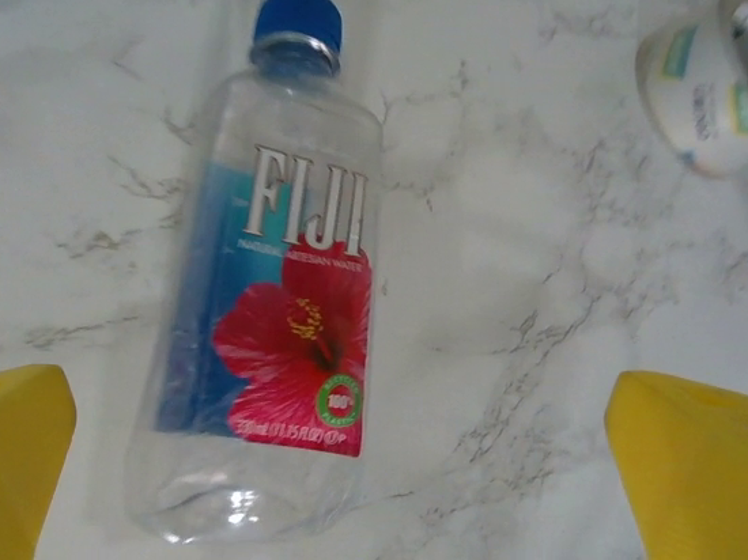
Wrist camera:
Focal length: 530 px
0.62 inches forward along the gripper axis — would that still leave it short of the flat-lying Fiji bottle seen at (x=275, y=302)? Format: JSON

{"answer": true}

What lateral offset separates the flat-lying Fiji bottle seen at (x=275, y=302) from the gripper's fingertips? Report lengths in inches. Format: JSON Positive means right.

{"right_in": -0.6}

